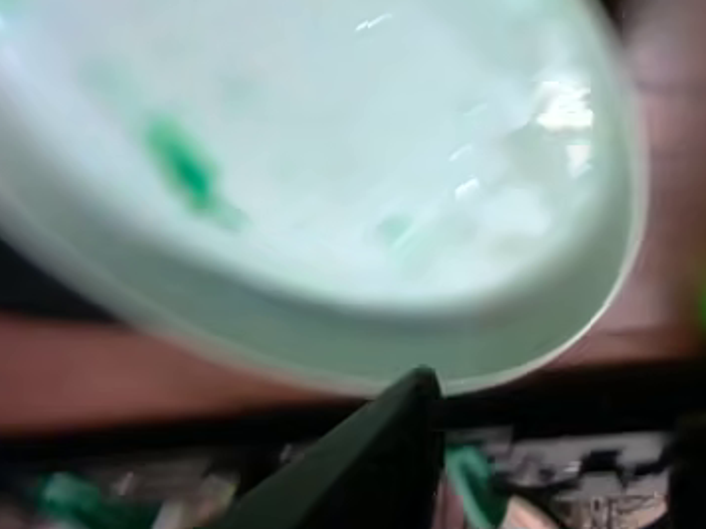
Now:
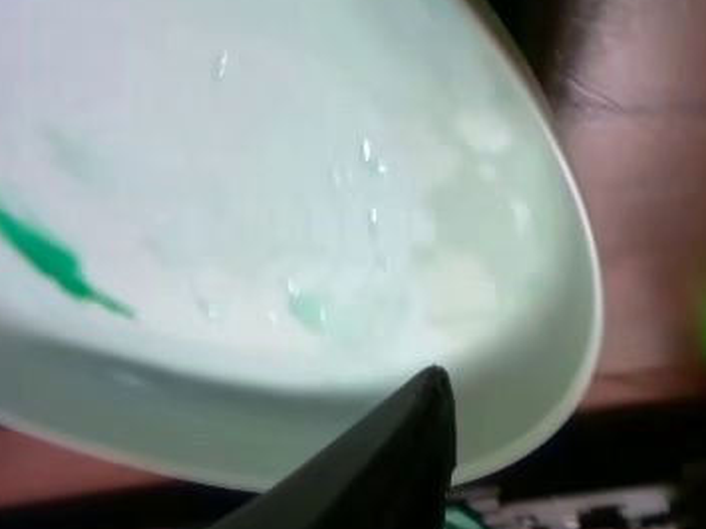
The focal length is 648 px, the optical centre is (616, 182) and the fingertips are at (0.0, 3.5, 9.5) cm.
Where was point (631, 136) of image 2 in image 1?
[659, 111]
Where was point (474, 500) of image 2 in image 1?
[489, 440]
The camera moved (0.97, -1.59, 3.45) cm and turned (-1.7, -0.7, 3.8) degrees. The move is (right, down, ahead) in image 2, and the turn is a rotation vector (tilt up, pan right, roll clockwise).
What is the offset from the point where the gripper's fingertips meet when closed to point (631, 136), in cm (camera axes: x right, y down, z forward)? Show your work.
Match in image 1: (659, 111)
Lens distortion: small
Corrected for the turn = (659, 111) rotated by (1.7, 0.7, -3.8) degrees = (662, 88)
Parallax in y = 88 − 136 = -48 px
Pixels from centre = 88 − 182 = -94 px
Depth = (focal length × move down − pixels from centre × move ahead) ÷ parallax = (648 × (-1.59) − (-94) × 3.45) ÷ (-48) = (-1030.32 − (-324.3)) ÷ (-48) = -706.02 ÷ (-48) = 14.7 cm
Right of the camera = (x − centre x) × depth ÷ focal length = (631 − 616) × 14.7 ÷ 648 = 0.3 cm
Down from the camera = (y − centre y) × depth ÷ focal length = (136 − 182) × 14.7 ÷ 648 = -1.0 cm
Offset = (right, down, depth) − fingertips = (0.3, -1.0, 14.7) − (0.0, 3.5, 9.5) = (0.3, -4.5, 5.2) cm
Between the fingers? no
